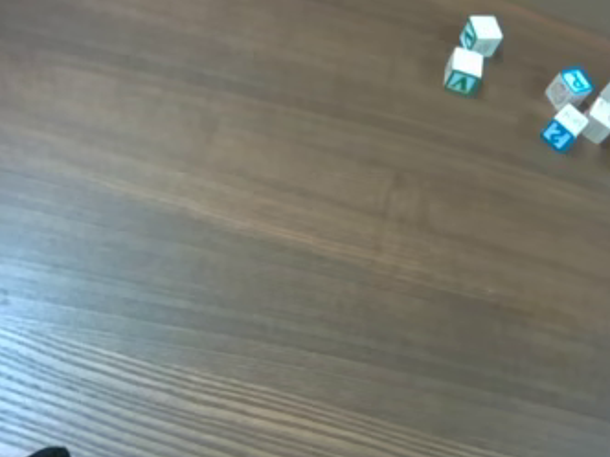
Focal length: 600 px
Give me the range from the camera to pixel column 348, row 96. Tell me briefly. Roughly 58.3 centimeters from the viewpoint.
distance camera pixel column 445, row 167
Tell me briefly. Somewhere near 56.1 centimeters.
What's the depth of pixel column 258, row 364 in this frame? Tell me briefly. Depth: 44.8 centimeters.
